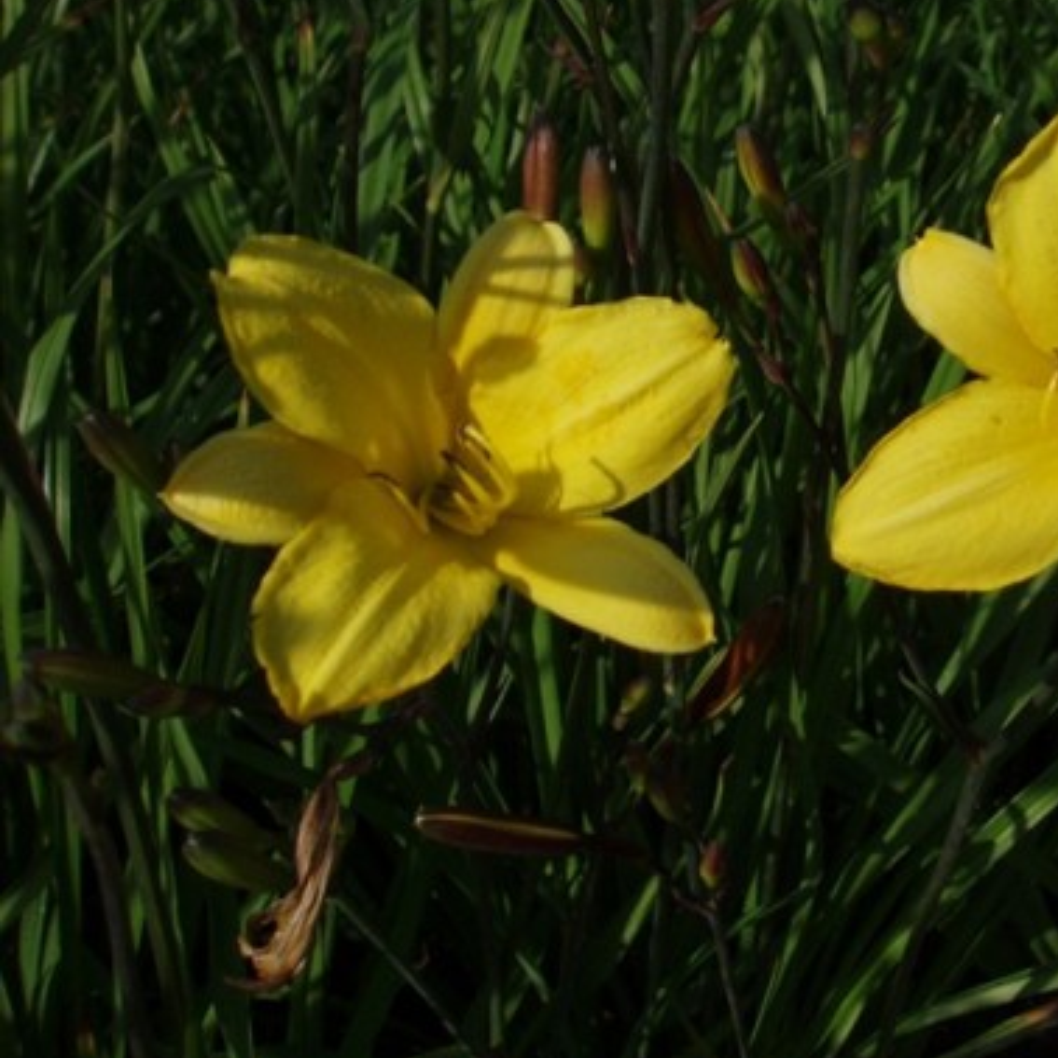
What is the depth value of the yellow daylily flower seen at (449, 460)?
44.7 cm

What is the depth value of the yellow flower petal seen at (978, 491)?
44.9 cm

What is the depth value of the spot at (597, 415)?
43.7 cm

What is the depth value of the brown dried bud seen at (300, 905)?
41.7 cm

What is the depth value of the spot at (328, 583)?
41.0 cm

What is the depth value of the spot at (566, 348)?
44.1 cm

